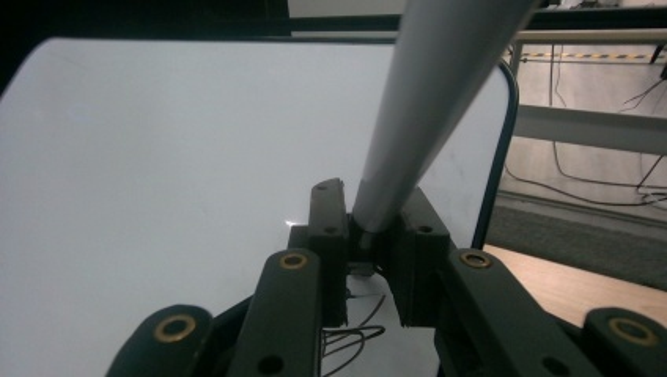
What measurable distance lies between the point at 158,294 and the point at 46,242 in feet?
0.329

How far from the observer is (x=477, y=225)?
0.115 metres

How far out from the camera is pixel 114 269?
0.169m

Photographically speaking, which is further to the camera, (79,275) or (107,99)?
(107,99)

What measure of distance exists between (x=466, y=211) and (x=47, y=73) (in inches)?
13.04

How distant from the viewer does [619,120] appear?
4.291 ft

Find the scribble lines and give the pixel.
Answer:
(354, 333)

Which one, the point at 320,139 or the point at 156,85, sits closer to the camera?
the point at 320,139

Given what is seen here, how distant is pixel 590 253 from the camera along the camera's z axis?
4.085 feet

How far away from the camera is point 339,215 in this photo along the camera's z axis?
0.087m

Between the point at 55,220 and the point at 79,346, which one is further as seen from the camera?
the point at 55,220

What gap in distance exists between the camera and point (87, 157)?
8.37 inches

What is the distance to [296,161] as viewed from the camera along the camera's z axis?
0.152 meters

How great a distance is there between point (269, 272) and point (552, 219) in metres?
1.646

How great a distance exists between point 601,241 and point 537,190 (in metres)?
0.365

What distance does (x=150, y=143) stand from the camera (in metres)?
0.195

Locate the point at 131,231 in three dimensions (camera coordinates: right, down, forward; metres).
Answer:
(-0.103, 0.022, 0.174)

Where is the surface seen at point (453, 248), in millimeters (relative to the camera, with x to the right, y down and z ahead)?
(27, 14, 77)
